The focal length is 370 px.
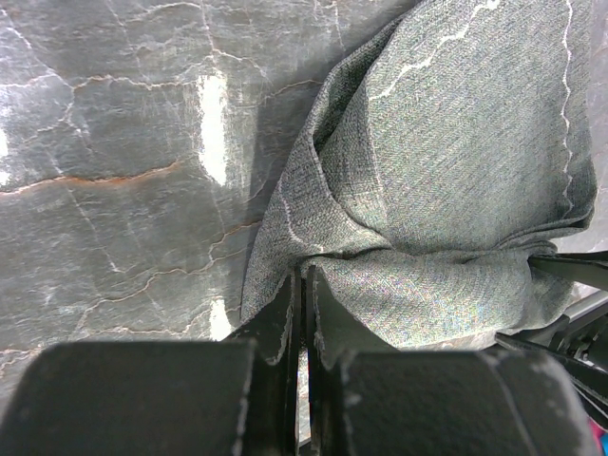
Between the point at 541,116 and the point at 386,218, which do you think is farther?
the point at 541,116

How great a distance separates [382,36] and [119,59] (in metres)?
0.092

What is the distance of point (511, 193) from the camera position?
23.1 centimetres

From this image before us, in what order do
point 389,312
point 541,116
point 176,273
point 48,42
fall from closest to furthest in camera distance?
point 48,42 < point 176,273 < point 389,312 < point 541,116

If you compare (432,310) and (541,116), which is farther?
(541,116)

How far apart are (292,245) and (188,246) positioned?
0.128 feet

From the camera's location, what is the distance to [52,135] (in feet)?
0.332

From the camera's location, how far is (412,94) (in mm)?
159

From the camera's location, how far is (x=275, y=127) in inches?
5.29

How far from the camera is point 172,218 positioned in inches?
5.07

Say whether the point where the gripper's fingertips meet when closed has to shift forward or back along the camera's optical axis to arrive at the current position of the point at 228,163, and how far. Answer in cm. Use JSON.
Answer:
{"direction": "back", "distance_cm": 1.8}

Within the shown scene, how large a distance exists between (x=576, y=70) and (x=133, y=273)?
253 mm

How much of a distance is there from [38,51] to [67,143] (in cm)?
2.3

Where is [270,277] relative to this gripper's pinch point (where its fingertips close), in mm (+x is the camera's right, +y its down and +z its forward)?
(-14, 1, 3)

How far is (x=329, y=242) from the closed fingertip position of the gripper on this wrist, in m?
0.017

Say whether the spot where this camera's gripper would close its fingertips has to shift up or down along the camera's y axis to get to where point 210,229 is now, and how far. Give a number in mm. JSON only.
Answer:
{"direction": "up", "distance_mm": 19}

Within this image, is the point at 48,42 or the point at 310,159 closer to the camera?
the point at 48,42

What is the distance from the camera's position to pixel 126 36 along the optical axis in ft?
0.330

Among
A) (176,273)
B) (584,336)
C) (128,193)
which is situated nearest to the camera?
(128,193)

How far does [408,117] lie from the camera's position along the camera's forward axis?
16.3 cm

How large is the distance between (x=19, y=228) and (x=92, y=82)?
0.047 meters

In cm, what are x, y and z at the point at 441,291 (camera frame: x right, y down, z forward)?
(6.6, 3.1, 18.5)

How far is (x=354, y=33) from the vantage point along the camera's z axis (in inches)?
5.31

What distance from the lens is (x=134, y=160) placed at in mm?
115

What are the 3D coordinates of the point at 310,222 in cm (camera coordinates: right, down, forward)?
(0.0, -0.3, 14.3)

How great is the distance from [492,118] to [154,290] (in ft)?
0.597

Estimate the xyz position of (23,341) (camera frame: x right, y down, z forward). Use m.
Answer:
(-0.093, 0.037, 0.120)
